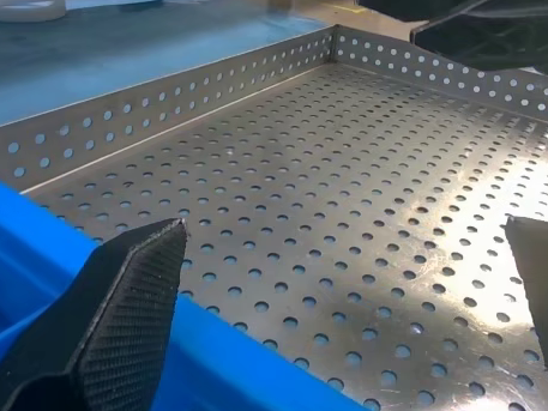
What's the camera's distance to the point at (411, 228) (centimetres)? Roughly 25.5 centimetres.
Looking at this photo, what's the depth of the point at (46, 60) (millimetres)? Roughly 433 millimetres.
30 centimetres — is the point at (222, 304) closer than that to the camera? Yep.
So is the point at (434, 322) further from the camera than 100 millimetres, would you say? Yep.
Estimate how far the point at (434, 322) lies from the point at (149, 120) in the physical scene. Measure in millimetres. Roughly 225 millimetres.
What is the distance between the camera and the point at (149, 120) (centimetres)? Roughly 32.1 centimetres.
